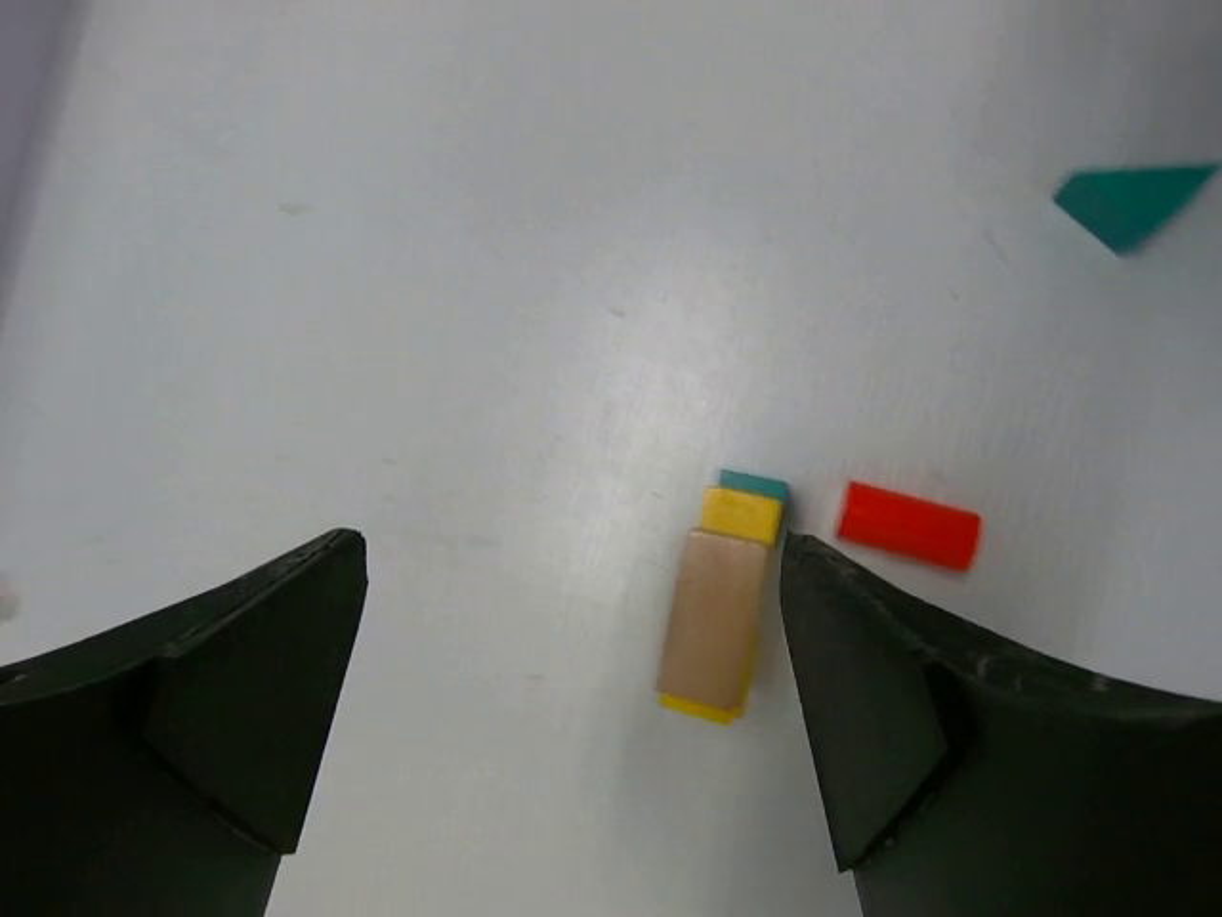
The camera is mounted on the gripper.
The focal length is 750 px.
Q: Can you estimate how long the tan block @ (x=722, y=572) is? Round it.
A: approximately 5 centimetres
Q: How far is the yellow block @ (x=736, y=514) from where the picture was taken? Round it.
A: approximately 24 centimetres
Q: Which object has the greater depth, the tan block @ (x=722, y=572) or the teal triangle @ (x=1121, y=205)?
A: the teal triangle
